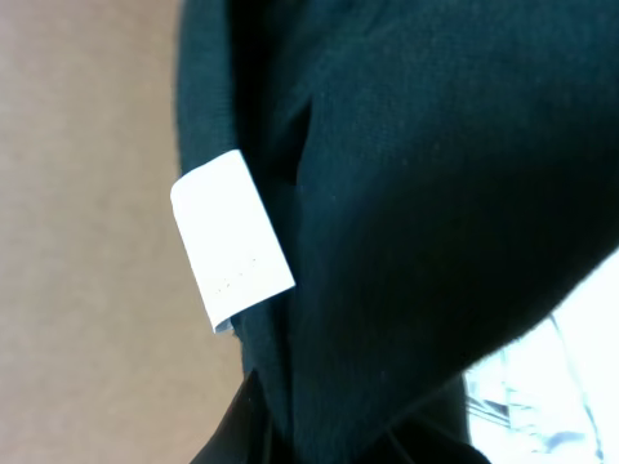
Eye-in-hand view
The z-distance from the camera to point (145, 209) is 10.4 in.
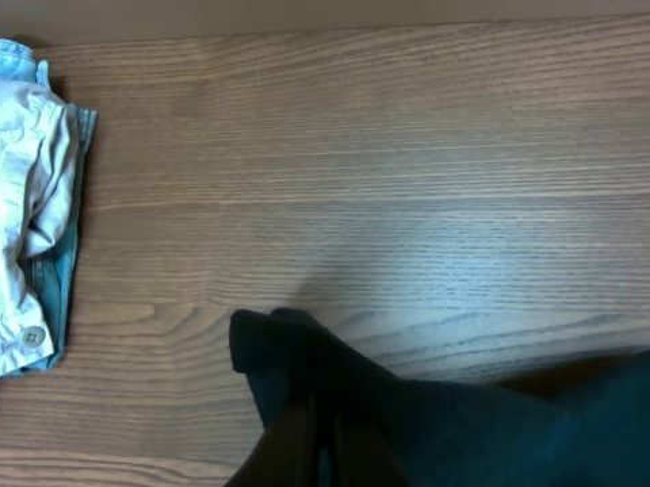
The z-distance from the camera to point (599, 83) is 14.3 in.
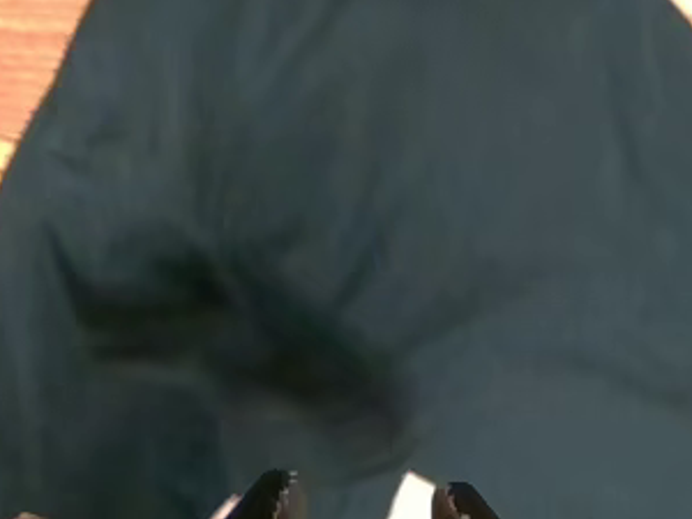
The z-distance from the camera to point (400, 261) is 12.1 in.
